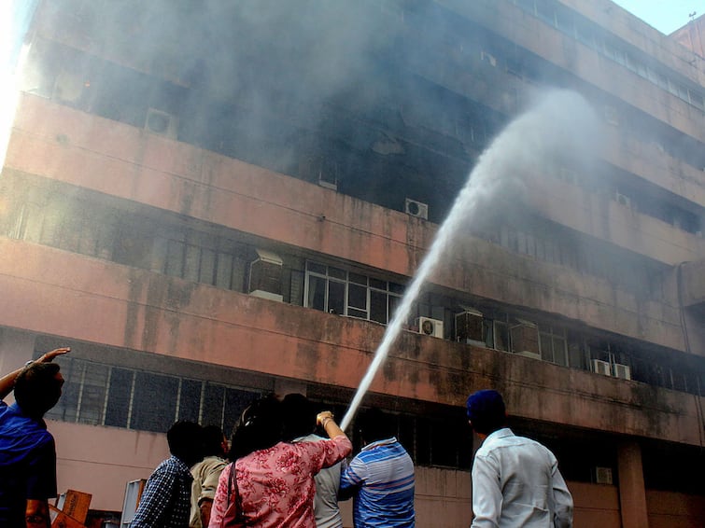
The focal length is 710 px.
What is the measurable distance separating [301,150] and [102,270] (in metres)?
5.29

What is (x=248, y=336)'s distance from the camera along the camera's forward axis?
460 inches

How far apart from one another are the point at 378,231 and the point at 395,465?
10257 millimetres

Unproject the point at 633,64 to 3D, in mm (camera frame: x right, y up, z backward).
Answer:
(9058, 6425, -22812)

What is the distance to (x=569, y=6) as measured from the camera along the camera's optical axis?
831 inches

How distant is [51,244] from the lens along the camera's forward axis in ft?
36.0

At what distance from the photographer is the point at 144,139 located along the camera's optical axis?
11.8 metres

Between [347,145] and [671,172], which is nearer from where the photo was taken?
[347,145]

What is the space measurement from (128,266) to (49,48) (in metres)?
3.89

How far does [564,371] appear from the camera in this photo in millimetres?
15617

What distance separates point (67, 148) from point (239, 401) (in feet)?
16.2

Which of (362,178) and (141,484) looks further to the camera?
(362,178)

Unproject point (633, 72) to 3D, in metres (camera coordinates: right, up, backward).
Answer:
(8.83, 6.03, -22.23)

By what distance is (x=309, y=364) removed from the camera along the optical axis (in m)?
12.2

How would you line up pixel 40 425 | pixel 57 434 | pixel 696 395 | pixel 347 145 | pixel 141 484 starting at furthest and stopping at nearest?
pixel 696 395 → pixel 347 145 → pixel 57 434 → pixel 141 484 → pixel 40 425

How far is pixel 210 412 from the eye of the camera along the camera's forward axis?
38.3 ft

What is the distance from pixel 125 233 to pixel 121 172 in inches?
40.4

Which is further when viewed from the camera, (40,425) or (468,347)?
(468,347)

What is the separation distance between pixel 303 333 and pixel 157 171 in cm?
368

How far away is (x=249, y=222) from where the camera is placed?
12.5 meters

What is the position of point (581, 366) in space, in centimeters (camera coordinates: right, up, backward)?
(559, -250, -1730)

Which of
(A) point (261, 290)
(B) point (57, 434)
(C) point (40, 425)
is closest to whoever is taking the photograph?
(C) point (40, 425)

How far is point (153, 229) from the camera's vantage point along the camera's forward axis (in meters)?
12.0
